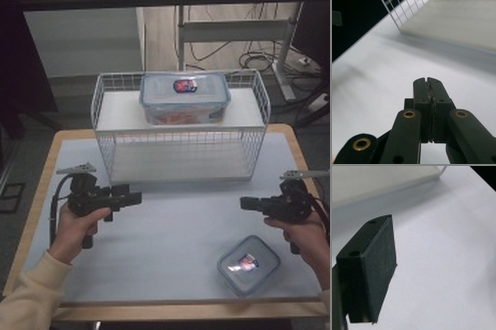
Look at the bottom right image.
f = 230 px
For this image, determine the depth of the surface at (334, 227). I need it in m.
~0.277 meters

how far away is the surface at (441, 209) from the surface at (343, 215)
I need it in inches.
~6.5 inches

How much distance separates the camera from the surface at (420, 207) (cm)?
~36.6 centimeters

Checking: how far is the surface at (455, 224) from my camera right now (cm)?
~38.0 centimeters

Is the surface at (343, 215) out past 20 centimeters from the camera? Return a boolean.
true

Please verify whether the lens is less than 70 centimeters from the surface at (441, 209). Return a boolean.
true

